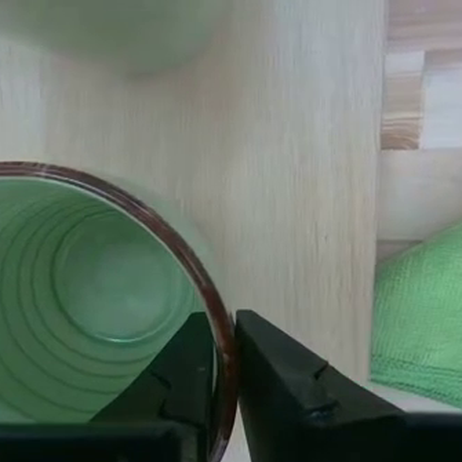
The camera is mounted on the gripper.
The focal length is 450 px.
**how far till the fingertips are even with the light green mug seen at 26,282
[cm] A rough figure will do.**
around 5cm

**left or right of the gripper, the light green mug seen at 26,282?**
left

